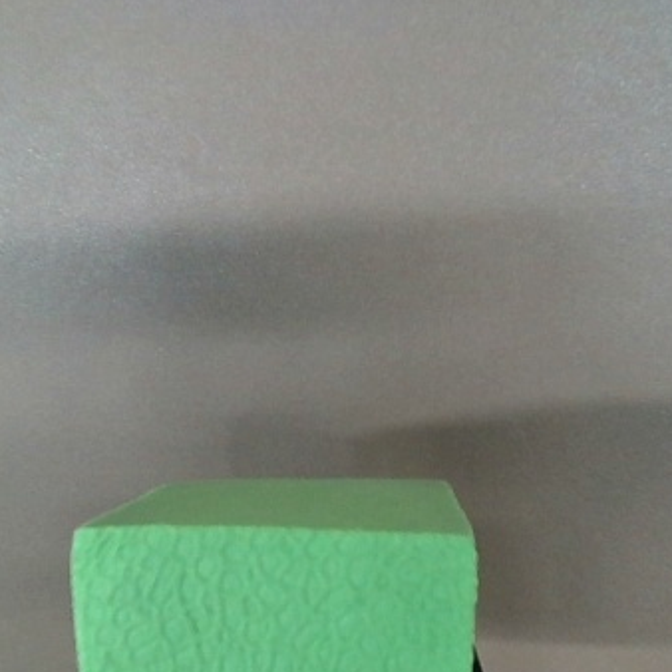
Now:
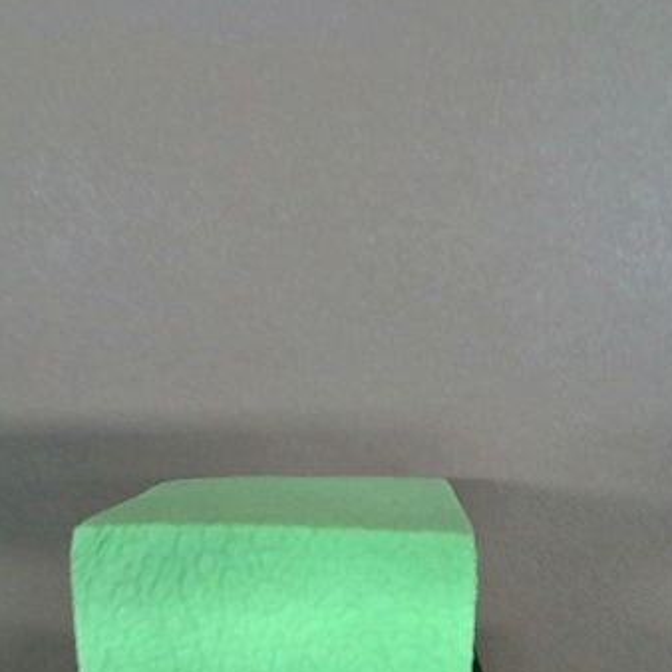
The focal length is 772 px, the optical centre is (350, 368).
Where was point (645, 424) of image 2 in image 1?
out of view
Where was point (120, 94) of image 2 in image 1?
out of view
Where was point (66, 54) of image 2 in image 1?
out of view
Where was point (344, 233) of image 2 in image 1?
out of view
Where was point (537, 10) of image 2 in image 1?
hidden
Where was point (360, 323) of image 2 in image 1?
out of view
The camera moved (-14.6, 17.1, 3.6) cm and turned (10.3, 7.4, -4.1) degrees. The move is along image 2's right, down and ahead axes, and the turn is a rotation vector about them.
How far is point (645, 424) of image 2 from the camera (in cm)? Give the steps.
Match in image 1: out of view, so can't triangulate
Estimated depth: about 17.9 cm
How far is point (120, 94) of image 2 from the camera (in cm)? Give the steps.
Match in image 1: out of view, so can't triangulate
Estimated depth: about 19.1 cm
